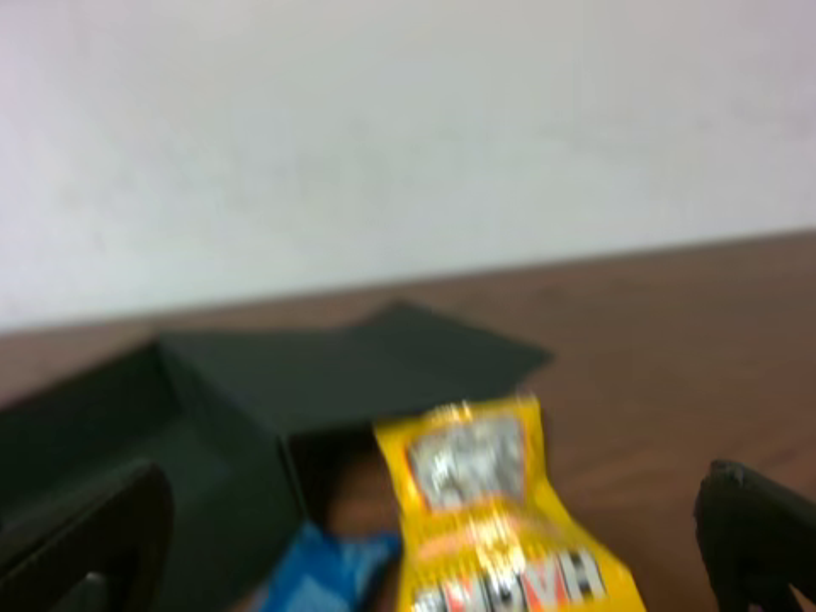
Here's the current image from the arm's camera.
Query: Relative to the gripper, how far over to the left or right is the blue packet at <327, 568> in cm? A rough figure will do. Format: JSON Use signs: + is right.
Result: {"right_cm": -5}
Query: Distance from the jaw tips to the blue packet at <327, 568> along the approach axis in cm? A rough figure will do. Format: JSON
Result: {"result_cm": 11}
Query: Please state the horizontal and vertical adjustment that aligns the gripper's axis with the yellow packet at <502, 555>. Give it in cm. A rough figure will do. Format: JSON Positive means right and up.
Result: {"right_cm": 3, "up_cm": -14}
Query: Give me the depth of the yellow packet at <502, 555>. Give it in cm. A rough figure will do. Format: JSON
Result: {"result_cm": 26}
